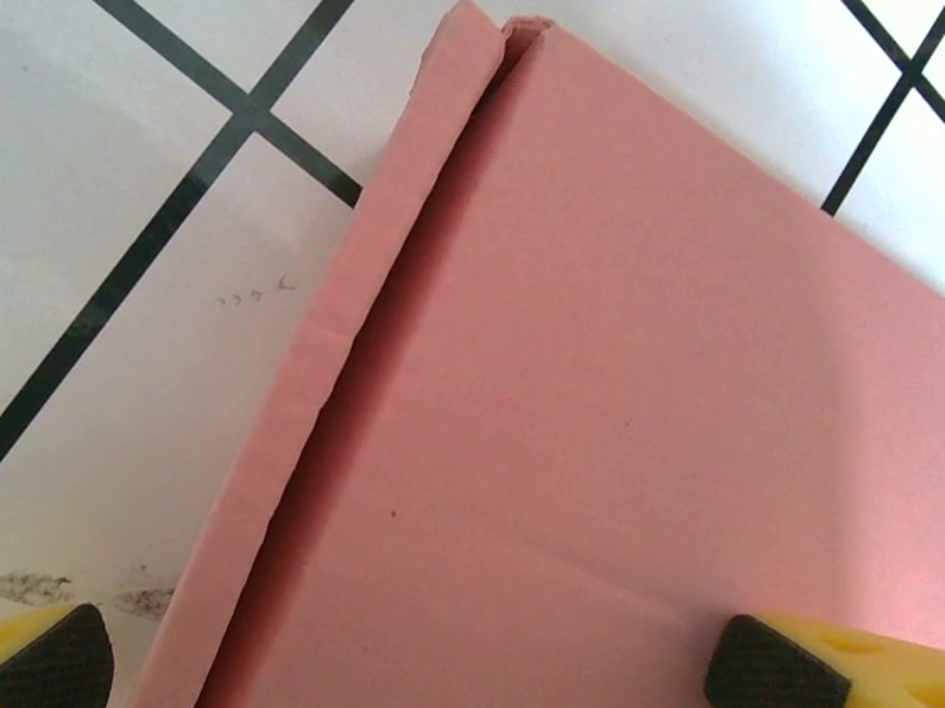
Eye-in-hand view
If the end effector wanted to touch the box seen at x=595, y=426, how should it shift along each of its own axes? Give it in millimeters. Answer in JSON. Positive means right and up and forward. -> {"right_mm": 22, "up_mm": 32, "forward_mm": 5}
